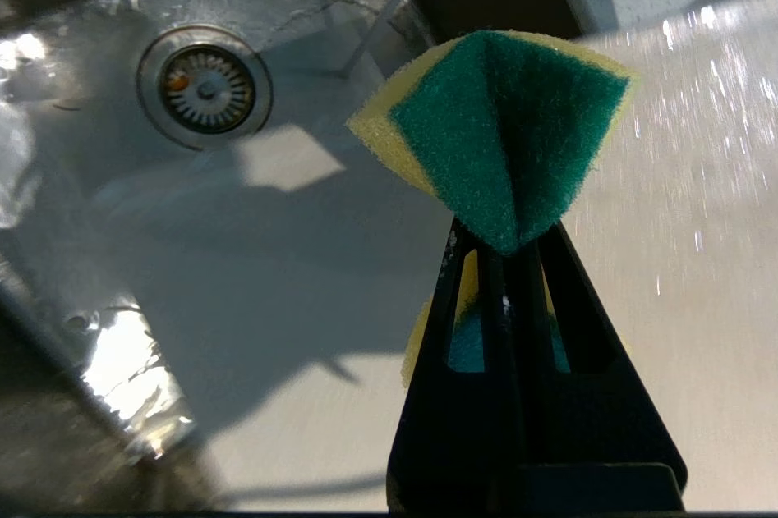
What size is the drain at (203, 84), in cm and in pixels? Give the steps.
Real size ≈ 11.8 cm
Edges: (145, 107), (261, 62)
Size in the image = √((261 - 145)² + (107 - 62)²) = 124 px
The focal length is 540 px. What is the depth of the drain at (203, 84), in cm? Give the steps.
Distance from the camera = focal length · real size / size in the image = 540 · 11.8 / 124 = 51.4 cm
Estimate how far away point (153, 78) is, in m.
0.500
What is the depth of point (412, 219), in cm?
60.7
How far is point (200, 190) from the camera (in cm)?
51.5
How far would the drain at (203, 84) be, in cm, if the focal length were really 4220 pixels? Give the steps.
Distance from the camera = focal length · real size / size in the image = 4220 · 11.8 / 124 = 401.6 cm
